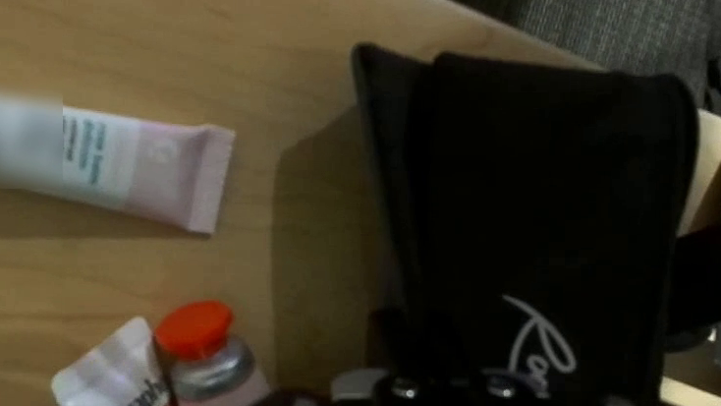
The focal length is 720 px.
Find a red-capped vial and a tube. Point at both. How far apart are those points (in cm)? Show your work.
Red-capped vial: at (213, 368), depth ≈ 16.2 cm
Tube: at (96, 157), depth ≈ 14.6 cm
Gap in the image plane ≈ 4.9 cm
Depth gap = 16.2 − 14.6 = 1.6 cm
Total distance = √(gap in the image plane² + depth gap²) = √(4.9² + 1.6²) = 5.2 cm
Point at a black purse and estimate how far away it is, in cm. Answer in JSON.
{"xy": [547, 170], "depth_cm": 16.5}
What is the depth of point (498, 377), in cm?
13.2
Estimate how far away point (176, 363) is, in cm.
16.3
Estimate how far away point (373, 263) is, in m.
0.188
